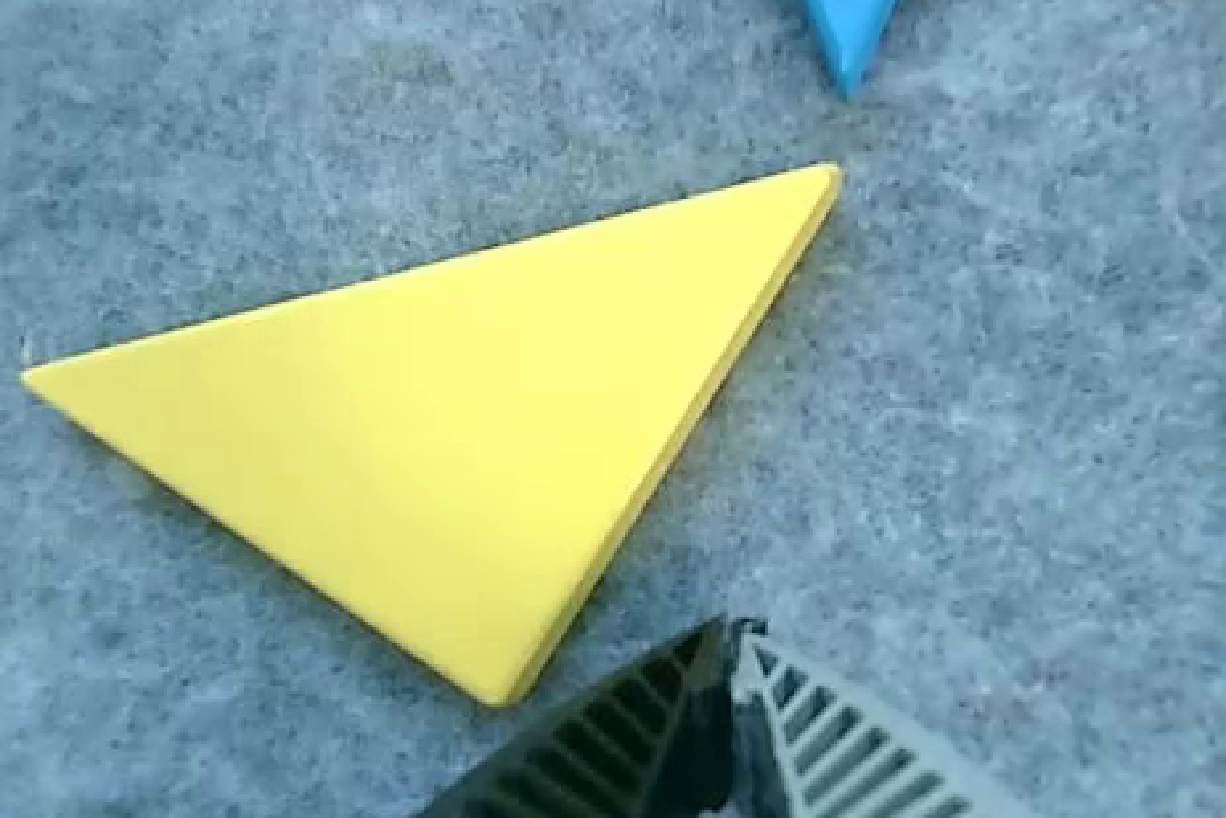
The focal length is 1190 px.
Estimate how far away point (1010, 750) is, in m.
0.125
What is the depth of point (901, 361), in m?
0.129
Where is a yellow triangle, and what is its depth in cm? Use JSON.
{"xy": [456, 435], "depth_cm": 12.5}
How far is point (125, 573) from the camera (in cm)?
13.7
